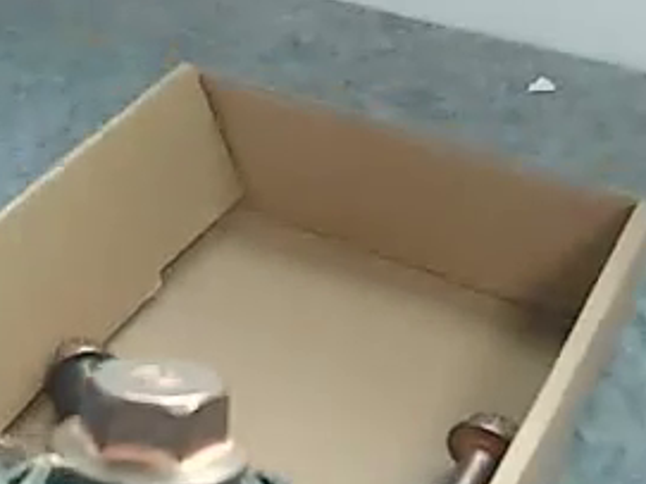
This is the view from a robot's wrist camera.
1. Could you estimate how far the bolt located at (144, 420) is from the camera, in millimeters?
Its depth is about 103mm.
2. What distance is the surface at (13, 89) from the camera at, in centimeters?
About 43.7cm from the camera.
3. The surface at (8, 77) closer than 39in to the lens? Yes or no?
Yes.
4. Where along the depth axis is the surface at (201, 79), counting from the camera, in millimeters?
It's roughly 345mm from the lens.
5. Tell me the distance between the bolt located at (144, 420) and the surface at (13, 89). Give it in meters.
Looks like 0.362m.
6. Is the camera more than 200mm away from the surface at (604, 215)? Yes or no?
Yes.
